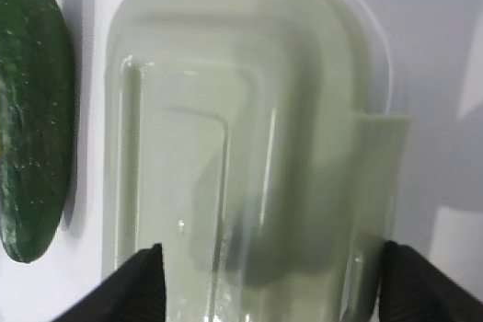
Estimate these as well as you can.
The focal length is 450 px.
With respect to the fingers, the dark green cucumber located at (28, 35) is located on the left.
To aim directly at the lid located at (247, 154), the end effector must shift, in its own camera frame, up.
The lid located at (247, 154) is at a depth of 110 millimeters.
The z-distance from the camera to the dark green cucumber located at (28, 35) is 247 millimeters.
The arm's lateral step to align the jaws with the lid located at (247, 154) is 5 millimeters to the left.
